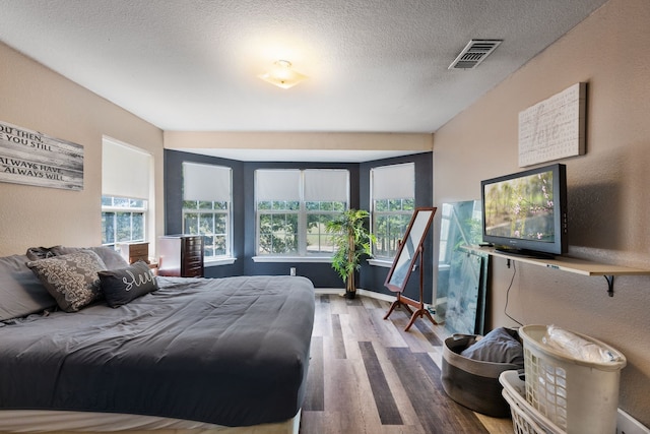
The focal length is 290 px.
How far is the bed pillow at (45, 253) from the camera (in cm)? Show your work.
Edge pixels: (25, 254), (59, 251)
Physical span ≈ 25.2 cm
Span in the image = √((59 − 25)² + (254 − 251)²) = 34 px
Distance from the camera = focal length × physical span / span in the image = 290 × 25.2 / 34 = 214.9 cm
